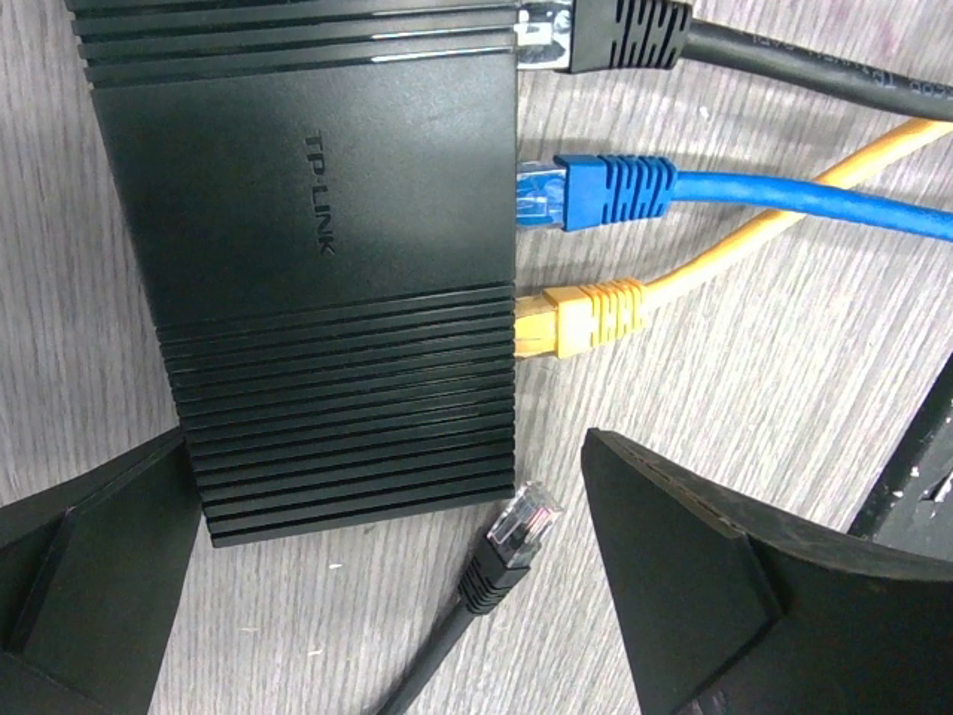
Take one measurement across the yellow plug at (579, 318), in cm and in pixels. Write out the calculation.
True size ≈ 1.4 cm
Edges: (575, 286), (583, 350)
Size in pixels = sqrt((583 - 575)^2 + (350 - 286)^2) = 64 px
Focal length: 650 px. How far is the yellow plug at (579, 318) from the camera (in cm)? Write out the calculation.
Distance = focal length * true size / size in pixels = 650 * 1.4 / 64 = 14.2 cm
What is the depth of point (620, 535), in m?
0.12
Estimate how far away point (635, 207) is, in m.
0.13
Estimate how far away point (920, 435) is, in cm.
20.3
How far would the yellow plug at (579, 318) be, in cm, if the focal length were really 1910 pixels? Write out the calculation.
Distance = focal length * true size / size in pixels = 1910 * 1.4 / 64 = 41.8 cm
